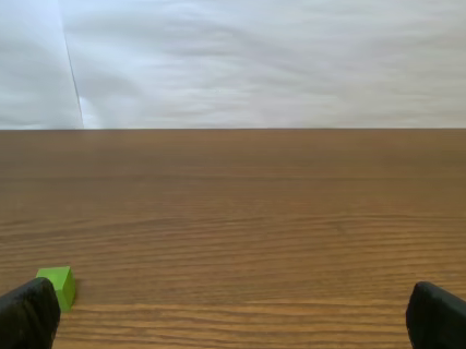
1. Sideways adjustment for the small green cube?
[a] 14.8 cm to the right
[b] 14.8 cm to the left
b
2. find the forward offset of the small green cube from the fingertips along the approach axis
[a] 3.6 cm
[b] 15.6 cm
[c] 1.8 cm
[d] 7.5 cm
b
